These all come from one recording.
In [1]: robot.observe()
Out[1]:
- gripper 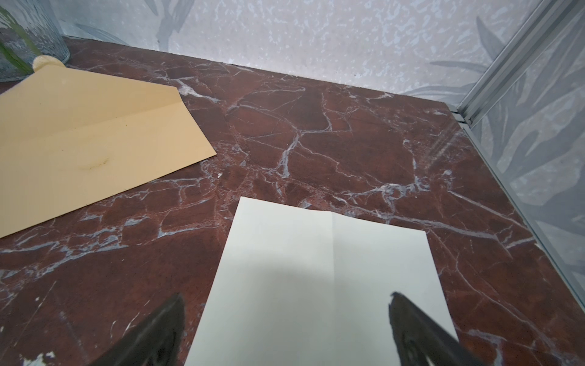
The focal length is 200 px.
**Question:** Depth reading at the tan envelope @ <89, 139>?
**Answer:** Roughly 22.8 cm.

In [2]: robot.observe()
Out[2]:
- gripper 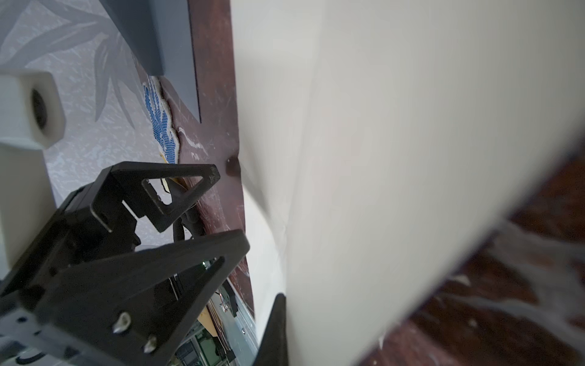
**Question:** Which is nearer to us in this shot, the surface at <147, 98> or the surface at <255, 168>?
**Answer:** The nearer one is the surface at <255, 168>.

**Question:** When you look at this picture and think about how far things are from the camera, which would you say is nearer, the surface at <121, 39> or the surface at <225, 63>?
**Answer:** the surface at <225, 63>

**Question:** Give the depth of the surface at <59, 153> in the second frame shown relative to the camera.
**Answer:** Roughly 46.5 cm from the viewpoint.

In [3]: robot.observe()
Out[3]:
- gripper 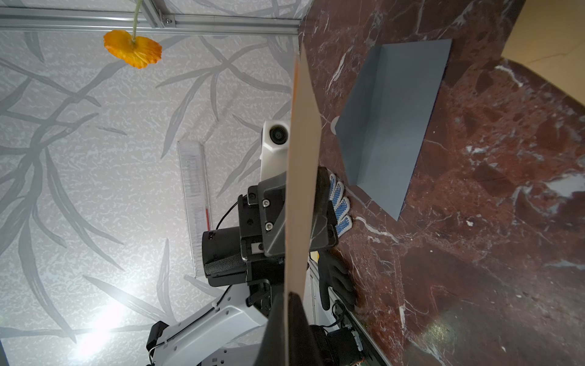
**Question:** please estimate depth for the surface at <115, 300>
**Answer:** The surface at <115, 300> sits about 63.9 cm away.

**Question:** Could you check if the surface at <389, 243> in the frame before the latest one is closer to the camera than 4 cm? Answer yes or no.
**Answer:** No

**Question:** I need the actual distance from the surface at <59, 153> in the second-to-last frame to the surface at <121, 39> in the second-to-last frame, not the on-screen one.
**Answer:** Just about 27.7 cm.

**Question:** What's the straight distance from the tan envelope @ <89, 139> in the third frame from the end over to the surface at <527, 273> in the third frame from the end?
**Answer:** It's about 46.5 cm.

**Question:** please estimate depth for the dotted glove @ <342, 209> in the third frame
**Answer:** The dotted glove @ <342, 209> in the third frame sits about 47.3 cm away.

